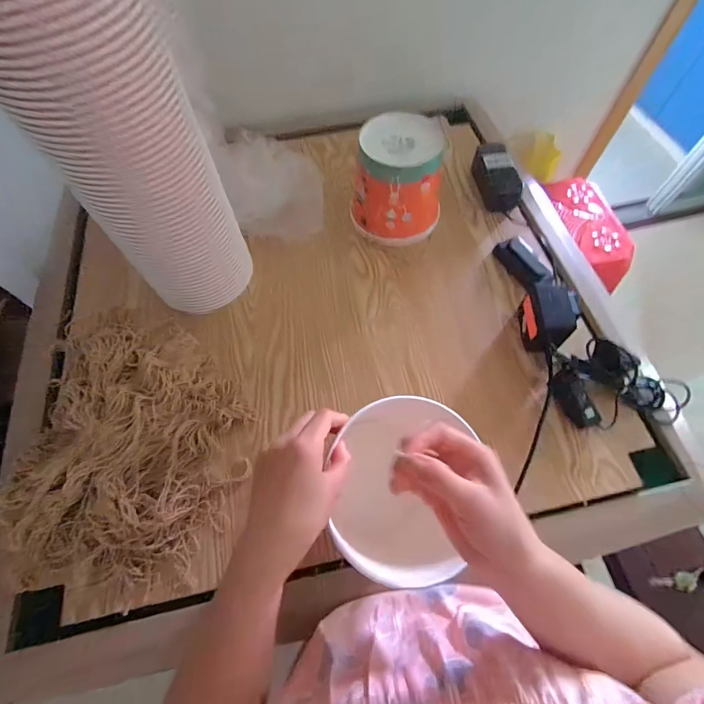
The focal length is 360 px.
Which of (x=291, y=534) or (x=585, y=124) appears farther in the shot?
(x=585, y=124)

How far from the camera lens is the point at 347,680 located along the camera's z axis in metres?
0.297

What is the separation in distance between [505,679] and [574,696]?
0.044 m

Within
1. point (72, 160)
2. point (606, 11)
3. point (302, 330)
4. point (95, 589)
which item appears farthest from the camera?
point (606, 11)

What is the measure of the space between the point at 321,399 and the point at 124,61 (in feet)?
1.468

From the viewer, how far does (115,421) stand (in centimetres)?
43.6

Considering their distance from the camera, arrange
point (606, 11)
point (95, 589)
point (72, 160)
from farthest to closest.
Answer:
point (606, 11)
point (95, 589)
point (72, 160)

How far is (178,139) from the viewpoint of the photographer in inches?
18.10

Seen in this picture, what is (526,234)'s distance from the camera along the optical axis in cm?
61.4

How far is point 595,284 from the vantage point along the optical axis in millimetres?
599

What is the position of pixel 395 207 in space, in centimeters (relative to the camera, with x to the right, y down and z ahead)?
(7.1, -23.2, 58.3)

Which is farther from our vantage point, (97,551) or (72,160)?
(97,551)

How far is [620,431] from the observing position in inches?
18.98

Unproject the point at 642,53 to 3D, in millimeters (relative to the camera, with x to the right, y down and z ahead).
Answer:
(752, -772, 938)

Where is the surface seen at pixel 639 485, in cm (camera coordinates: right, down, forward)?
(36.2, 16.8, 45.7)

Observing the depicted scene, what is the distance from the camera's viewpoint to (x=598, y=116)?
1.060m

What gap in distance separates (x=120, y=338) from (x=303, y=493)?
1.390 ft

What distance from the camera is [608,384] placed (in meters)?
0.492

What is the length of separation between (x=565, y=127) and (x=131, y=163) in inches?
48.57

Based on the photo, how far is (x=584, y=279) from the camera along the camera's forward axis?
60.4cm

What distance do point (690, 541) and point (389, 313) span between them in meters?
0.751

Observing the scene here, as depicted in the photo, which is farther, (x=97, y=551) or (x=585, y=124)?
(x=585, y=124)

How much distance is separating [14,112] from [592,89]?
1.318 meters
